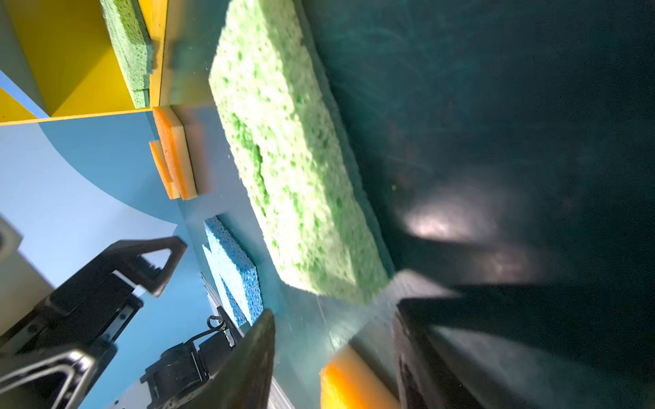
Hey, is the orange sponge at x=169, y=125 within 70 cm of your fingertips right now?
A) Yes
B) No
A) Yes
Hey, is the green sponge at x=276, y=120 within 10 cm of your fingertips right now?
A) No
B) Yes
B) Yes
Hey, is the light blue sponge at x=237, y=271 within 30 cm of your fingertips right now?
A) Yes
B) No
A) Yes
